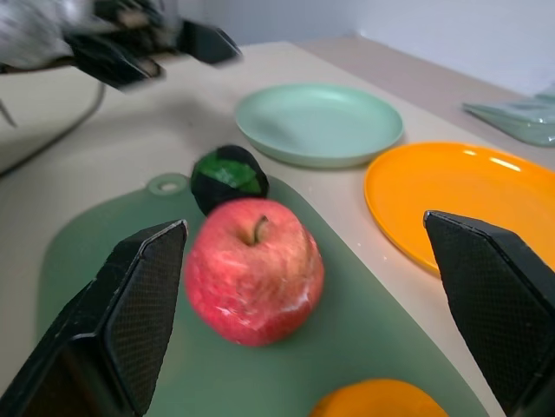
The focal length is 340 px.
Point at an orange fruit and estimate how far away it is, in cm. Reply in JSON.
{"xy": [375, 397], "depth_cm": 14.1}
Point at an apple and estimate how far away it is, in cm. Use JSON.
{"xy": [255, 267], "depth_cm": 17.0}
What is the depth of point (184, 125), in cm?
42.1
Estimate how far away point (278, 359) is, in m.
0.198
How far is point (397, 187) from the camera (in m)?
0.328
